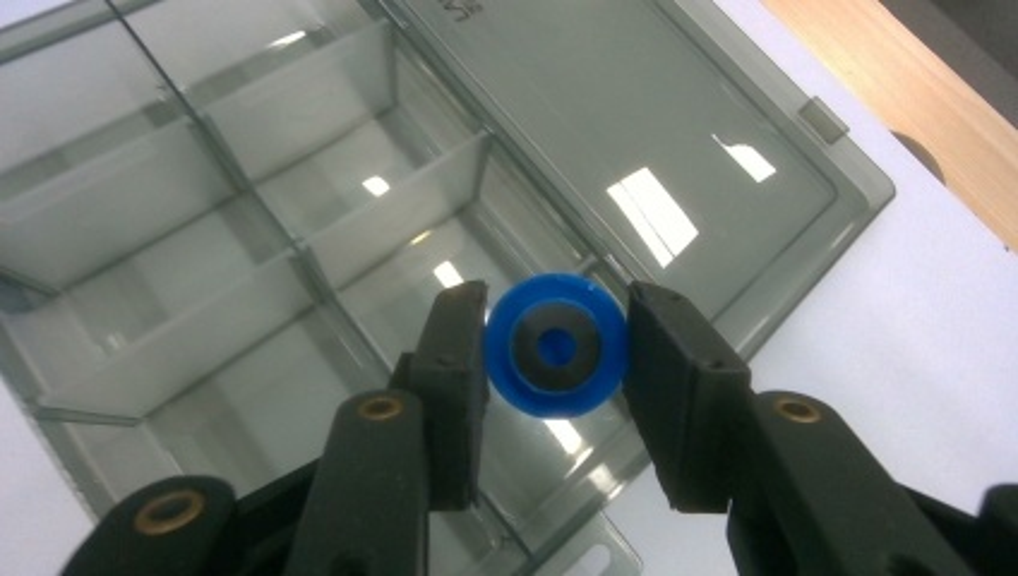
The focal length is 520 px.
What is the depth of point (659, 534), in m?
0.17
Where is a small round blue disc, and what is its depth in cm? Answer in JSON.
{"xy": [555, 349], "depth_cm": 9.0}
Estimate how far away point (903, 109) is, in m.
0.27
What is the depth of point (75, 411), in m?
0.12
